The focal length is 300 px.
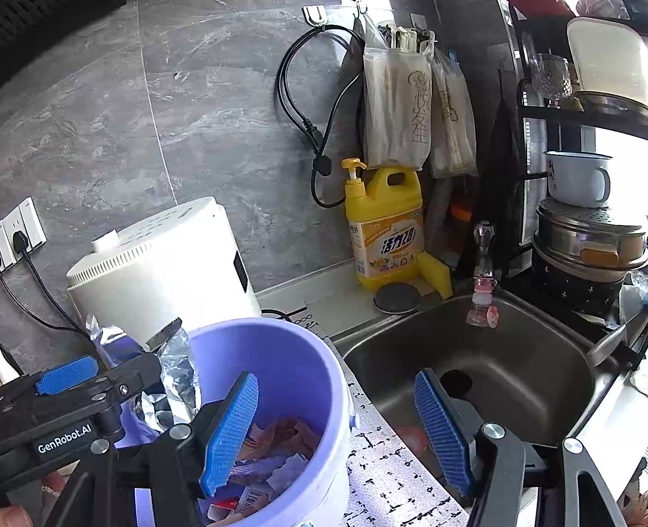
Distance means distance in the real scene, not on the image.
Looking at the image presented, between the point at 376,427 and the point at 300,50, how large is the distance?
57.6 cm

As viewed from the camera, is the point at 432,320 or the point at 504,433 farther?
the point at 432,320

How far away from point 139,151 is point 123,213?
10.2 centimetres

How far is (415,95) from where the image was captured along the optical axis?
0.418 metres

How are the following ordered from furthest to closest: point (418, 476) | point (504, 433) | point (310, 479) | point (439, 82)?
point (439, 82) → point (418, 476) → point (310, 479) → point (504, 433)

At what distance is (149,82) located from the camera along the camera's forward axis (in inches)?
13.49

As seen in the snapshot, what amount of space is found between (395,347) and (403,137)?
0.349 meters

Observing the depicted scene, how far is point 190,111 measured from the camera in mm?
389

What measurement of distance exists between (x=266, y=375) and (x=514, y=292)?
0.440m

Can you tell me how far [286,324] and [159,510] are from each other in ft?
0.625

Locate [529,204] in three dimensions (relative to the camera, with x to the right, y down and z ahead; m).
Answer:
(0.385, -0.124, 0.455)

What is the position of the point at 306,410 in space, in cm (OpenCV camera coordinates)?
(-1.7, 13.3, 24.6)

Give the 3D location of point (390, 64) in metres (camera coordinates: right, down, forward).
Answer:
(0.106, -0.338, 0.406)

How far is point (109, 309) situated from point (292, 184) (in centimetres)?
35.2

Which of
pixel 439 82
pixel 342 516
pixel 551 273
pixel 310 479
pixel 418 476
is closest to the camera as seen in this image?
pixel 310 479

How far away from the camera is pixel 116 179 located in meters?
0.375

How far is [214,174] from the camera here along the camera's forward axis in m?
0.439

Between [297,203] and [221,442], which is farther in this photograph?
[297,203]

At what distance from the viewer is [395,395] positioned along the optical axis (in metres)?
0.458

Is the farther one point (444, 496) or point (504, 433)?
point (444, 496)

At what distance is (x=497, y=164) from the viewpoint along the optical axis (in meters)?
0.465

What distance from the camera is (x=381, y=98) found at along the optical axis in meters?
0.426

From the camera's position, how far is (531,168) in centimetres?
43.3
